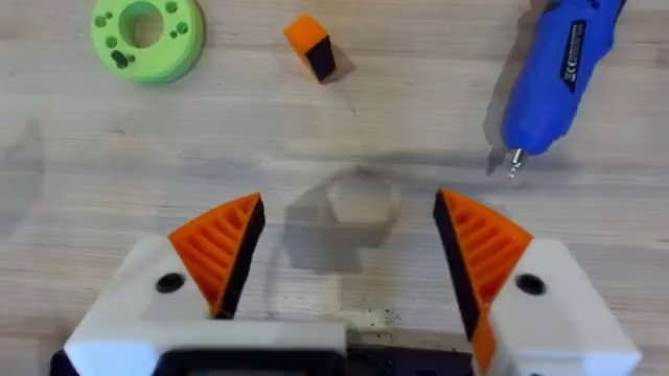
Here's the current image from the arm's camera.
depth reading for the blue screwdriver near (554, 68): 27.3 centimetres
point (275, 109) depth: 32.6 centimetres
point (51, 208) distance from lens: 33.9 centimetres
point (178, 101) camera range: 33.0 centimetres
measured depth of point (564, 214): 31.6 centimetres
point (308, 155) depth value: 32.6 centimetres
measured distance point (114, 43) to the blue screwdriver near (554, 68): 34.7 centimetres
